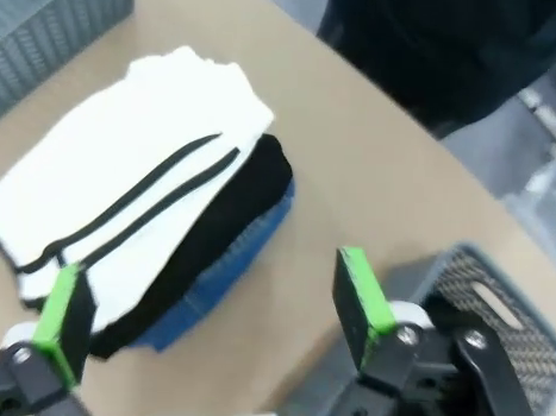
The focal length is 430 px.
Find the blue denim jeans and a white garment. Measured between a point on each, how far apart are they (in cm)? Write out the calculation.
Blue denim jeans: at (218, 278), depth ≈ 37.7 cm
White garment: at (179, 98), depth ≈ 36.9 cm
Difference in the image plane ≈ 16.3 cm
Depth difference = 37.7 − 36.9 = 0.8 cm
Distance = √(difference in the image plane² + depth difference²) = √(16.3² + 0.8²) = 16.3 cm
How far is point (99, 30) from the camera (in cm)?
49.4
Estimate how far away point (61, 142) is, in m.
0.39
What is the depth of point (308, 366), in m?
0.41
